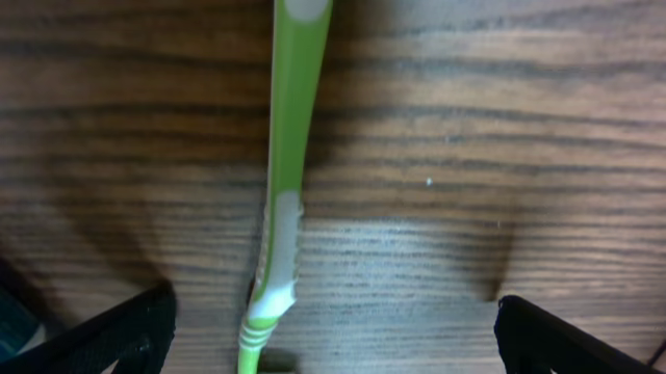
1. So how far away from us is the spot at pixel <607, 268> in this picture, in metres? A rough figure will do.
0.10
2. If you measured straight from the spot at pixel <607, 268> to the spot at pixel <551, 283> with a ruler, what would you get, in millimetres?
16
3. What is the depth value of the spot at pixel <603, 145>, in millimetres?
78
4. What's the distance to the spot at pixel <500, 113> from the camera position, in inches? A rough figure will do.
3
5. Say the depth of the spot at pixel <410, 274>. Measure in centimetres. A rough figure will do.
10
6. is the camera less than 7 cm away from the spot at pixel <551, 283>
no
